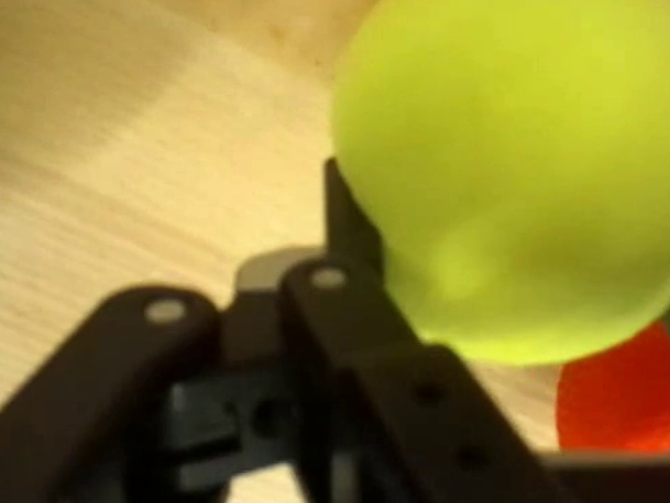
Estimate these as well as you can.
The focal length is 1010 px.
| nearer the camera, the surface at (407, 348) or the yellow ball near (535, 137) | surface at (407, 348) |
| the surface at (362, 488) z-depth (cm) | 9.9 |
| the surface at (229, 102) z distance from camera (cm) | 19.9 |
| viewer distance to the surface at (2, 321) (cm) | 23.1 |
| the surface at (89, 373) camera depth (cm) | 10.7 |
